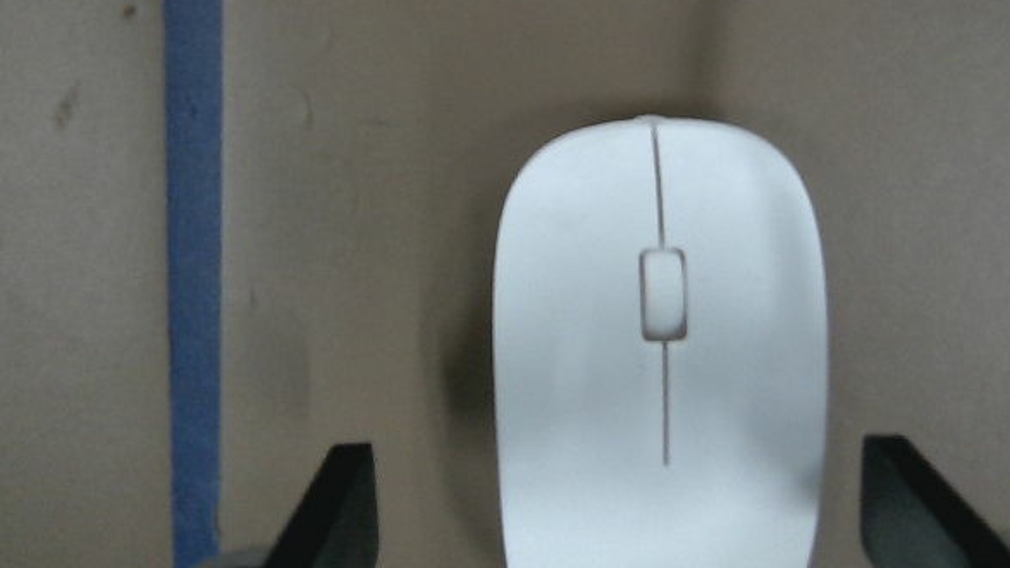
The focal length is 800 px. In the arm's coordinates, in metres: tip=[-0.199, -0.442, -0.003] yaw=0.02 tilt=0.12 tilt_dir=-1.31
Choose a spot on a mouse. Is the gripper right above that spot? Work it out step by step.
Mouse: at (658, 358)
Where the gripper would land: (612, 456)
Gap right in the picture ≈ 0.007 m
Gap up in the picture ≈ 0.030 m
Picture right, in the arm's axes = (cos(yaw), sin(yaw)) = (cos(0.02), sin(0.02)) = (1.000, 0.020)
Picture up, in the arm's axes = (-sin(yaw), cos(yaw)) = (-0.020, 1.000)
Move = gap right × picture right + gap up × picture up = 0.007 × (1.000, 0.020) + 0.030 × (-0.020, 1.000) = (0.006, 0.030) m
Goal = tip + move = (-0.199, -0.442) + (0.006, 0.030) = (-0.193, -0.412) m
Length of the move = √(0.006² + 0.030²) = 0.031 m
Lined up (within 0.02 m)? 0.031 ≥ 0.02, so no
